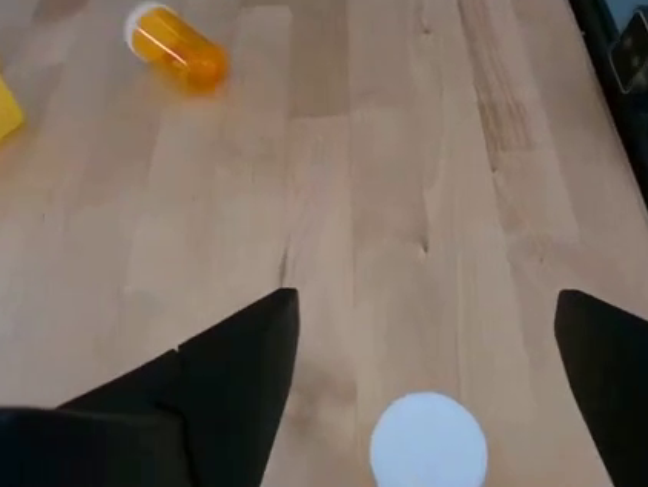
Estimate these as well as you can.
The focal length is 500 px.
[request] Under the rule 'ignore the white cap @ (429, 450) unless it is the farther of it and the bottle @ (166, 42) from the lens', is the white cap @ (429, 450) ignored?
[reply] yes
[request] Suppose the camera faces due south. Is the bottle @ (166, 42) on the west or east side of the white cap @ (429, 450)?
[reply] east
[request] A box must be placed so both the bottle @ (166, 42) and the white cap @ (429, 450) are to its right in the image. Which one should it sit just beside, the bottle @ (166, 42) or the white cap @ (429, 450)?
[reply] the bottle
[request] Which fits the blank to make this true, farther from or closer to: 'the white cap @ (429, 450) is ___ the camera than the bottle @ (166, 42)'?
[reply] closer to
